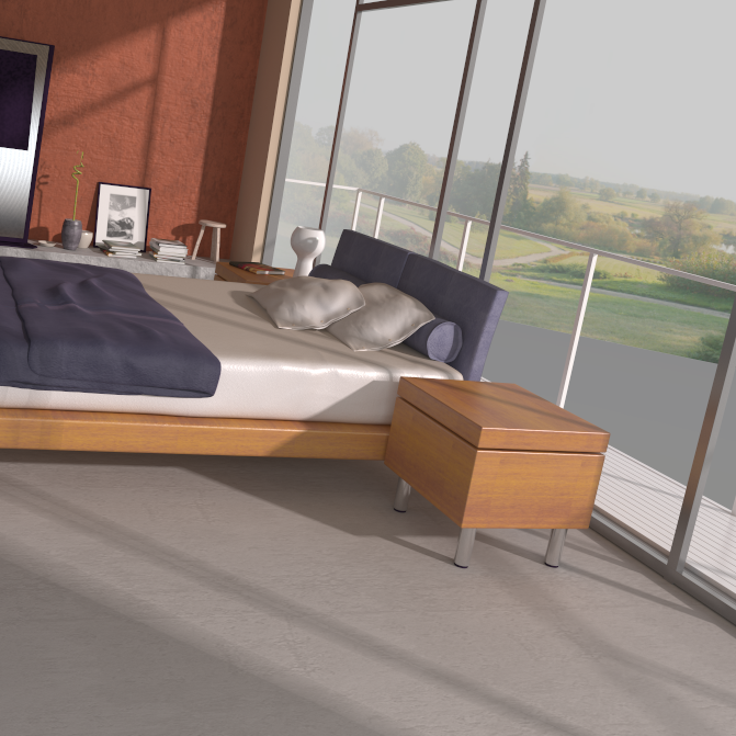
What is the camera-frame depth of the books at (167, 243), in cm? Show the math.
Edge pixels: (149, 242), (186, 246)
Actual size parallel to the image plane ≈ 31.5 cm
Apparent size = √((186 - 149)² + (246 - 242)²) = 37 px
Focal length ≈ 970 px
Distance from the camera = focal length × actual size / apparent size = 970 × 31.5 / 37 = 825.8 cm
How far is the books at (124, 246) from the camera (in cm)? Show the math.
Edge pixels: (103, 244), (141, 247)
Actual size parallel to the image plane ≈ 31.7 cm
Apparent size = √((141 - 103)² + (247 - 244)²) = 38 px
Distance from the camera = focal length × actual size / apparent size = 970 × 31.7 / 38 = 809.2 cm
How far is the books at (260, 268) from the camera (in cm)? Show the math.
Edge pixels: (229, 264), (284, 271)
Actual size parallel to the image plane ≈ 36.3 cm
Apparent size = √((284 - 229)² + (271 - 264)²) = 55 px
Distance from the camera = focal length × actual size / apparent size = 970 × 36.3 / 55 = 640.2 cm
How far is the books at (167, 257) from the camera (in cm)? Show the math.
Edge pixels: (149, 253), (185, 255)
Actual size parallel to the image plane ≈ 30.7 cm
Apparent size = √((185 - 149)² + (255 - 253)²) = 36 px
Distance from the camera = focal length × actual size / apparent size = 970 × 30.7 / 36 = 827.2 cm
